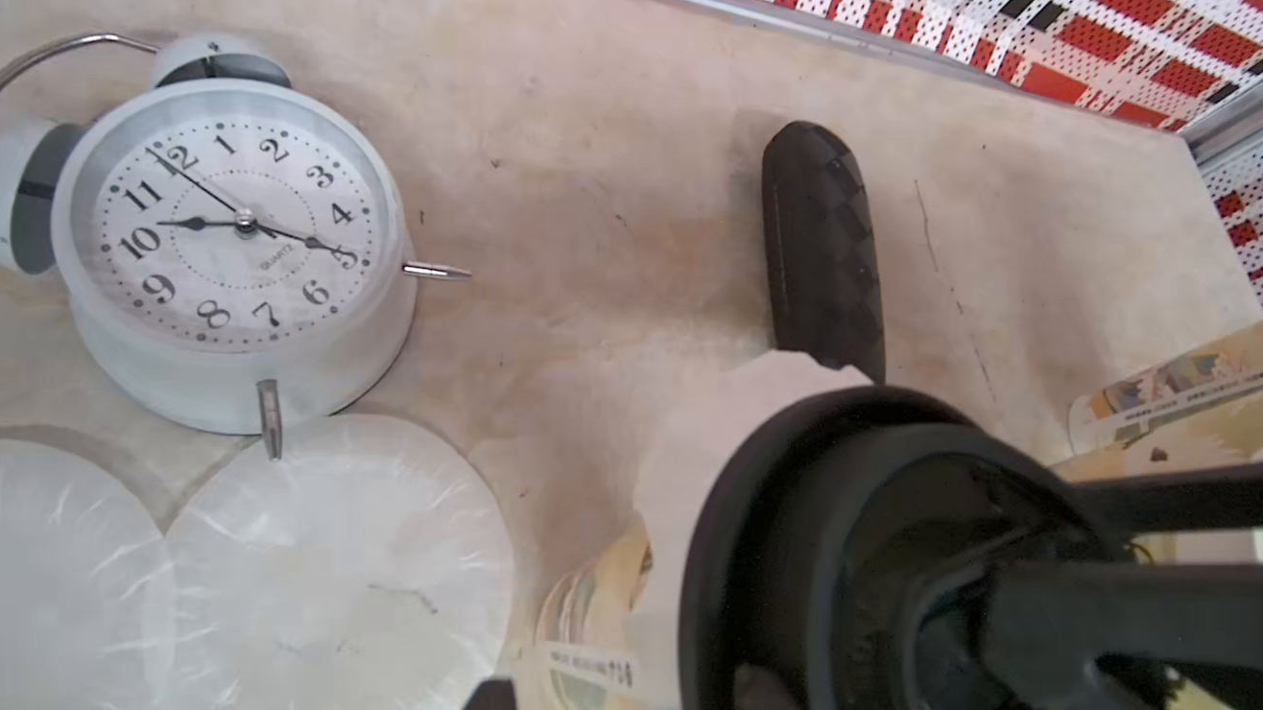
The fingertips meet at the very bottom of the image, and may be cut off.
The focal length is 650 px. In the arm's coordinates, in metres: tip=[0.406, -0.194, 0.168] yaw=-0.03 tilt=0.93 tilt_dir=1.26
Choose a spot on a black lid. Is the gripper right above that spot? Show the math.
Black lid: pixel (906, 672)
Going straight down, the gripper lands at: (462, 669)
Error right in the picture ≈ 0.036 m
Error up in the picture ≈ 0.004 m
Picture right, in the arm's axes = (cos(yaw), sin(yaw)) = (cos(-0.03), sin(-0.03)) = (1.000, -0.030)
Picture up, in the arm's axes = (-sin(yaw), cos(yaw)) = (0.030, 1.000)
Move = error right · picture right + error up · picture up = 0.036 · (1.000, -0.030) + 0.004 · (0.030, 1.000) = (0.036, 0.003) m
Goal = tip + move = (0.406, -0.194) + (0.036, 0.003) = (0.442, -0.191) m
Distance to move = √(0.036² + 0.003²) = 0.036 m
Lined up (within 0.02 m)? 0.036 ≥ 0.02, so no
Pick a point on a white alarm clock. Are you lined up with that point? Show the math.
White alarm clock: pixel (237, 251)
Going straight down, the gripper lands at: (462, 669)
Error right in the picture ≈ -0.093 m
Error up in the picture ≈ 0.122 m
Picture right, in the arm's axes = (cos(yaw), sin(yaw)) = (cos(-0.03), sin(-0.03)) = (1.000, -0.030)
Picture up, in the arm's axes = (-sin(yaw), cos(yaw)) = (0.030, 1.000)
Move = error right · picture right + error up · picture up = -0.093 · (1.000, -0.030) + 0.122 · (0.030, 1.000) = (-0.089, 0.125) m
Goal = tip + move = (0.406, -0.194) + (-0.089, 0.125) = (0.317, -0.069) m
Distance to move = √((-0.089)² + 0.125²) = 0.153 m
Lined up (within 0.02 m)? 0.153 ≥ 0.02, so no
